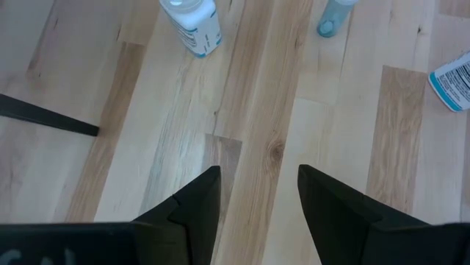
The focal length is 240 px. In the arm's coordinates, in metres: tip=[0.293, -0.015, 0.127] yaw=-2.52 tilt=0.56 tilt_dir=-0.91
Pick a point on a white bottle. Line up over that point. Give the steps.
White bottle: at (192, 13)
Spot straight below the gripper: (251, 182)
Error right in the picture ≈ -0.051 m
Error up in the picture ≈ 0.140 m
Picture right, in the arm's axes = (cos(yaw), sin(yaw)) = (cos(-2.52), sin(-2.52)) = (-0.813, -0.582)
Picture up, in the arm's axes = (-sin(yaw), cos(yaw)) = (0.582, -0.813)
Move = error right × picture right + error up × picture up = -0.051 × (-0.813, -0.582) + 0.140 × (0.582, -0.813) = (0.123, -0.084) m
Goal = tip + move = (0.293, -0.015) + (0.123, -0.084) = (0.416, -0.099) m
Length of the move = √(0.123² + (-0.084)²) = 0.149 m
Lined up already (within 0.02 m)? 0.149 ≥ 0.02, so no
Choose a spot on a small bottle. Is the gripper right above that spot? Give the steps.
Small bottle: at (328, 26)
Spot straight below the gripper: (251, 182)
Error right in the picture ≈ 0.083 m
Error up in the picture ≈ 0.161 m
Picture right, in the arm's axes = (cos(yaw), sin(yaw)) = (cos(-2.52), sin(-2.52)) = (-0.813, -0.582)
Picture up, in the arm's axes = (-sin(yaw), cos(yaw)) = (0.582, -0.813)
Move = error right × picture right + error up × picture up = 0.083 × (-0.813, -0.582) + 0.161 × (0.582, -0.813) = (0.026, -0.179) m
Goal = tip + move = (0.293, -0.015) + (0.026, -0.179) = (0.319, -0.194) m
Length of the move = √(0.026² + (-0.179)²) = 0.181 m
Lined up (within 0.02 m)? 0.181 ≥ 0.02, so no
